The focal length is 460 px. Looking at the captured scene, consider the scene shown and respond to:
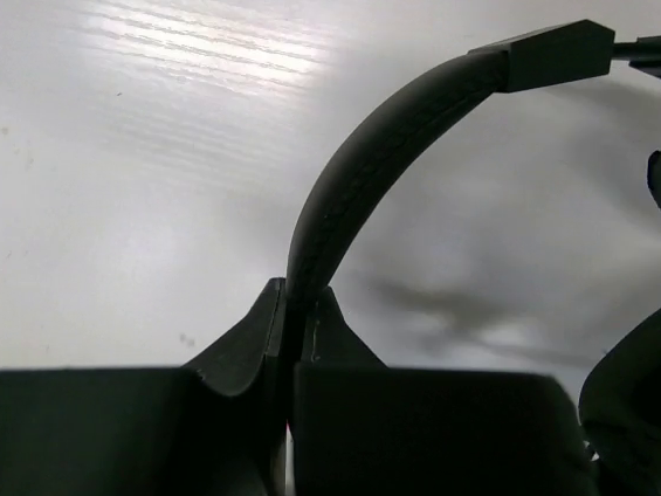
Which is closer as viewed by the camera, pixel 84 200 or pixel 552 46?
pixel 552 46

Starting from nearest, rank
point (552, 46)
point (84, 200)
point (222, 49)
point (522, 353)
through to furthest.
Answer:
point (552, 46) → point (222, 49) → point (84, 200) → point (522, 353)

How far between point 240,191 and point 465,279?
11.7cm

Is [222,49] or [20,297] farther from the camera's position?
[20,297]

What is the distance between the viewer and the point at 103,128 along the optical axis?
20.6 centimetres

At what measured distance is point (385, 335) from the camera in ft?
0.782

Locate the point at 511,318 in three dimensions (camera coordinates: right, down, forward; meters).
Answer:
(0.092, 0.036, 0.234)

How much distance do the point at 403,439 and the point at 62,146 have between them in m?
0.227

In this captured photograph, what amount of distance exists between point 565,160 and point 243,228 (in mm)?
151

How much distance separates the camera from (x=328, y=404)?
33 millimetres

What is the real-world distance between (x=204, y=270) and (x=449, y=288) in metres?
0.122

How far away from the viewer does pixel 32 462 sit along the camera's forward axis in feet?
0.099

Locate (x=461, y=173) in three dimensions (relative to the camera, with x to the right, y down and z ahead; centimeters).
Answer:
(6.0, -3.4, 21.0)

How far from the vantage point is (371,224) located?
0.718 feet

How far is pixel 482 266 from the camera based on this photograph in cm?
22.5

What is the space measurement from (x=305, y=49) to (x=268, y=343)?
0.144 m

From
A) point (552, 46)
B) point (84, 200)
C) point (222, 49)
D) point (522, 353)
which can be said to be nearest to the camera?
point (552, 46)

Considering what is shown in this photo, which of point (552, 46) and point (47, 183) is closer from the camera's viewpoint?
point (552, 46)

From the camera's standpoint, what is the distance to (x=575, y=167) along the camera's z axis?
209mm

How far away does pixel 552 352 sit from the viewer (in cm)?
24.0

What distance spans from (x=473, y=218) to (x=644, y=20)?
0.345ft

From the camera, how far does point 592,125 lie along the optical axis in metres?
0.203

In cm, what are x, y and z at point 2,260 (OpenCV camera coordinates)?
(-16.6, 0.6, 22.8)
